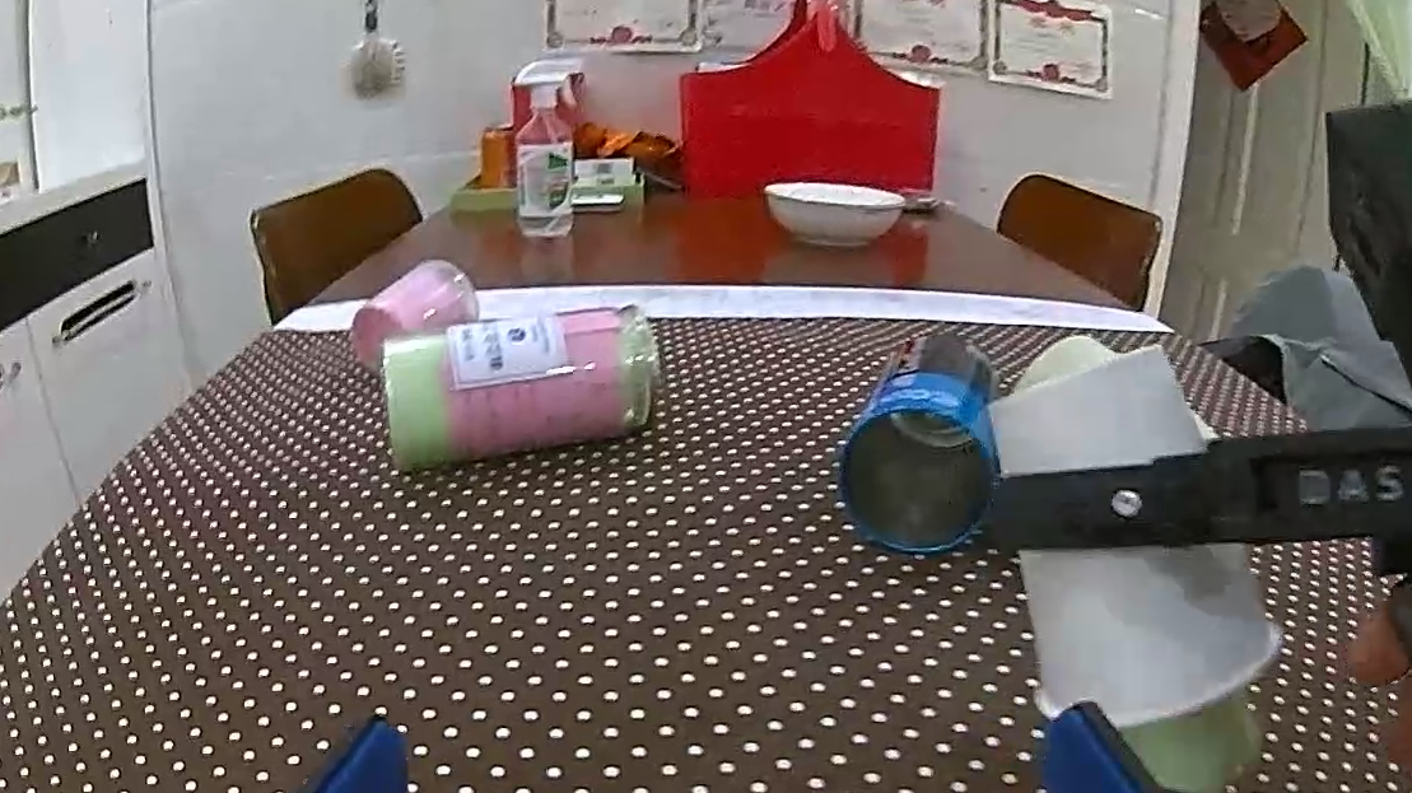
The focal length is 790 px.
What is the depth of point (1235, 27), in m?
1.706
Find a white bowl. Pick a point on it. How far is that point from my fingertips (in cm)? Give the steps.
Where the fingertips would meet: pixel (720, 700), depth ≈ 13.1 cm
White bowl: pixel (829, 210), depth ≈ 82.8 cm
Forward = object depth - fingertip depth = 82.8 - 13.1 = 69.7 cm
Right of the fingertips ≈ 12.0 cm
Down from the fingertips ≈ -35.3 cm
Distance = √(forward² + right² + down²) = √(69.7² + 12.0² + (-35.3)²) = 79.0 cm
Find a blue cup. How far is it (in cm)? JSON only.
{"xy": [918, 472], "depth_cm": 31.4}
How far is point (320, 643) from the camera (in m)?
0.263
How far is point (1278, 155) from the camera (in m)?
1.739
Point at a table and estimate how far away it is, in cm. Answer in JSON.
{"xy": [587, 662], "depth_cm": 26.4}
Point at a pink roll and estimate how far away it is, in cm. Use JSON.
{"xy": [411, 307], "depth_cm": 46.5}
